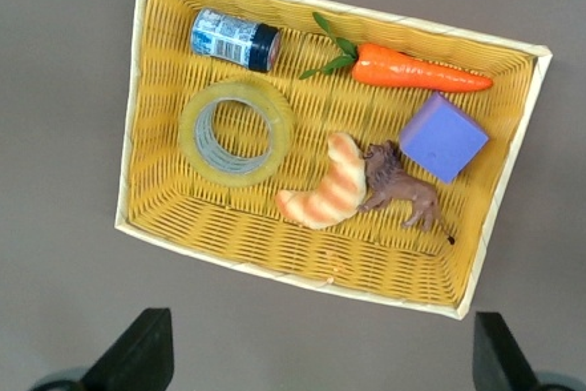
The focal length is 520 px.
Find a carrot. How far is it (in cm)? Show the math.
Position in the image: (383, 67)
Opposite edges: (342, 52), (490, 84)
Size in the image = sqrt((490 - 342)^2 + (84 - 52)^2) = 151 px
Physical size: about 15.5 cm
Distance from the camera = focal length * physical size / size in the image = 520 * 15.5 / 151 = 53.4 cm
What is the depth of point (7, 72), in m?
0.583
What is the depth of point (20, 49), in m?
0.575
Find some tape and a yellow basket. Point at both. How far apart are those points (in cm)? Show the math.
Tape: pixel (233, 170), depth: about 53.8 cm
Yellow basket: pixel (368, 260), depth: about 57.3 cm
Gap in the image plane: about 17.5 cm
Depth gap = 57.3 - 53.8 = 3.5 cm
Distance = sqrt(gap in the image plane^2 + depth gap^2) = sqrt(17.5^2 + 3.5^2) = 17.8 cm
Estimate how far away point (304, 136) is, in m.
0.571
